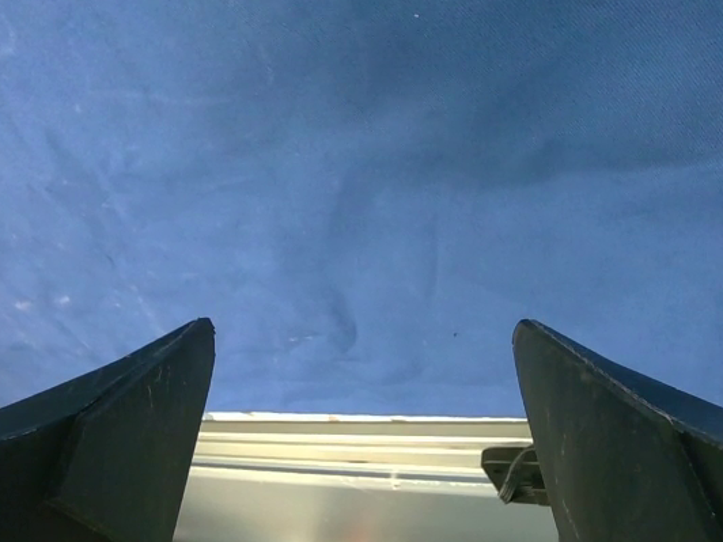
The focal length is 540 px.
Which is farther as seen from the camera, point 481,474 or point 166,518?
point 481,474

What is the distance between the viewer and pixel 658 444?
7.5cm

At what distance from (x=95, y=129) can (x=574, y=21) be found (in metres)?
0.160

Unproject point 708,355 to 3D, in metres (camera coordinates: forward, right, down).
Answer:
(0.211, 0.140, 0.034)

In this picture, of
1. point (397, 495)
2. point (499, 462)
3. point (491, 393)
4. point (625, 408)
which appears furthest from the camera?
point (397, 495)

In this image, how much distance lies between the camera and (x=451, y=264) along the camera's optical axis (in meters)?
0.212

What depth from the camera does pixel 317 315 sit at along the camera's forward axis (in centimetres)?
26.2

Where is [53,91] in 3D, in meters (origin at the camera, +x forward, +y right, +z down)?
(0.181, -0.105, -0.061)

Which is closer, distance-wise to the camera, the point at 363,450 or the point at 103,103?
the point at 103,103

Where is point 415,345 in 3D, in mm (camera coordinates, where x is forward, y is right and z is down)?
(263, 26, 37)

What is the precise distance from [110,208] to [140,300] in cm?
7.8

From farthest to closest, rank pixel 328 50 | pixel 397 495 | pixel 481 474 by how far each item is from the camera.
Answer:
1. pixel 397 495
2. pixel 481 474
3. pixel 328 50

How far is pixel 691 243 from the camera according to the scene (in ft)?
0.575

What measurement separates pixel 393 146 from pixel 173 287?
0.153m

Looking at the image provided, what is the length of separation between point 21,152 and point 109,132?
1.86 inches

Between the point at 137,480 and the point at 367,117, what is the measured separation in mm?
116

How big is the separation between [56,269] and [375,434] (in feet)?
0.735

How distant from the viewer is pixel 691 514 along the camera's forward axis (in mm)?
67

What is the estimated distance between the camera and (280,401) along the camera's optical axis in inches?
13.71

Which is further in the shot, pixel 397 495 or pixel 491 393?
pixel 397 495

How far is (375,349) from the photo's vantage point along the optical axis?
27.5 centimetres

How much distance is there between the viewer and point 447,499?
0.426 meters

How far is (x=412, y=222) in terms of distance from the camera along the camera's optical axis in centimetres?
19.7
